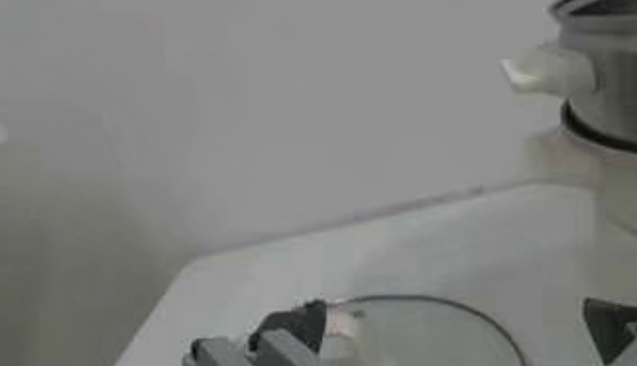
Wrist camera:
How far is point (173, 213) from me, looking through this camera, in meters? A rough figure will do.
I'd estimate 0.79 m.
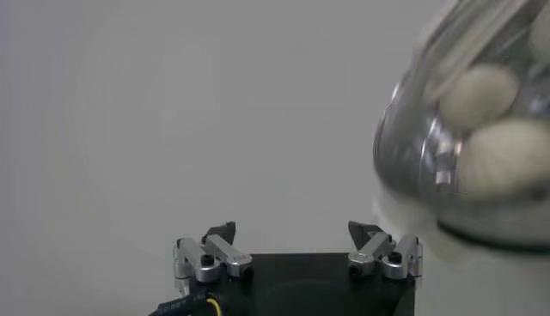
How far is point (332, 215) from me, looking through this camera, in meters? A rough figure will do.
I'd estimate 0.52 m.
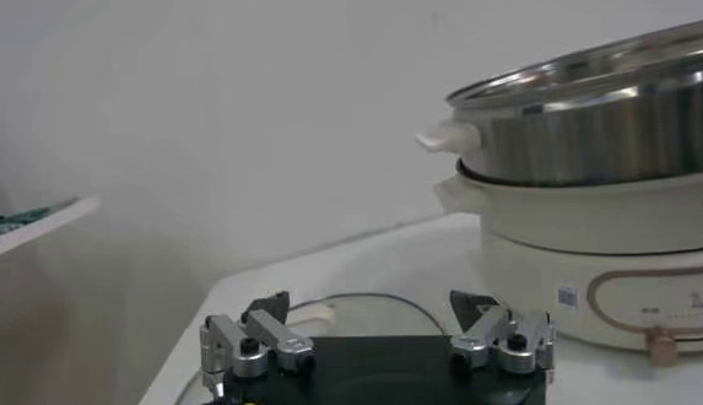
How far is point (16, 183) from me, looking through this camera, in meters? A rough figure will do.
I'd estimate 0.69 m.
